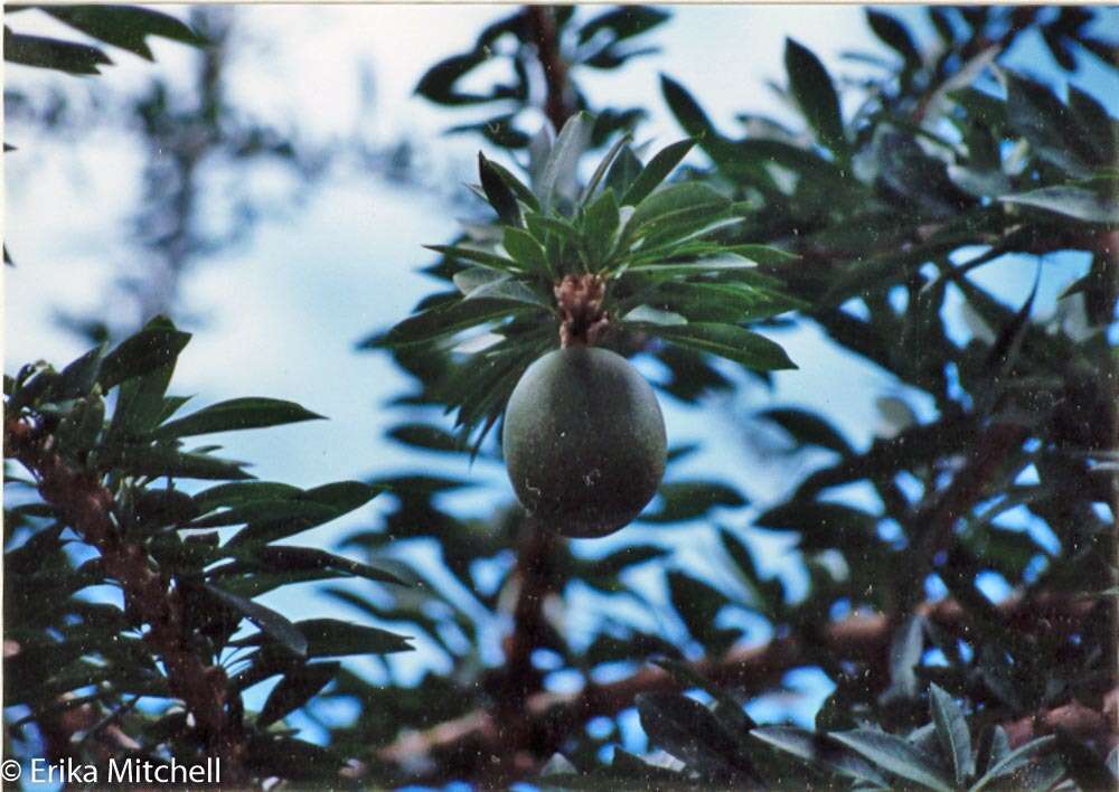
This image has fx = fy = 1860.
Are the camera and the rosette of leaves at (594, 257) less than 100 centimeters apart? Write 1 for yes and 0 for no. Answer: 1
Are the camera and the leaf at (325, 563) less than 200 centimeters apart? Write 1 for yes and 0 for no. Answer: 1
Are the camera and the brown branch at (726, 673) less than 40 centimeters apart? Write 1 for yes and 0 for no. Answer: 0
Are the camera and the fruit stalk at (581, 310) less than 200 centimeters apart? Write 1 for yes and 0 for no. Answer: 1
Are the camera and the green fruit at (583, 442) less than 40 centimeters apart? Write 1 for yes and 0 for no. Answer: 0
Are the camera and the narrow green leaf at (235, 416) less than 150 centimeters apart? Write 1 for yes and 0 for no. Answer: 1
